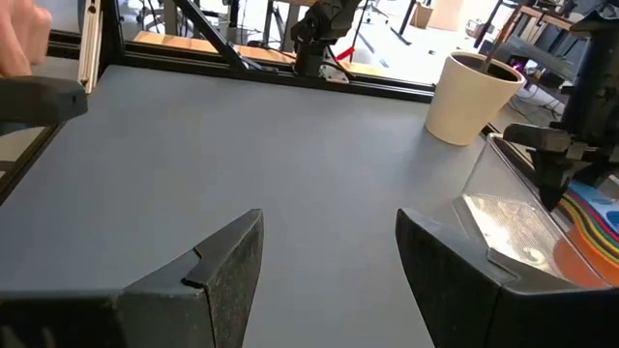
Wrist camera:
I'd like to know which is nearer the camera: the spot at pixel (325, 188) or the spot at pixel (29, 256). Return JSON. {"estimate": "spot at pixel (29, 256)"}
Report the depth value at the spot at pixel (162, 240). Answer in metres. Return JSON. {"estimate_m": 0.323}
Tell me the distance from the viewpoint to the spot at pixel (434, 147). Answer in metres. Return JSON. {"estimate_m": 0.588}
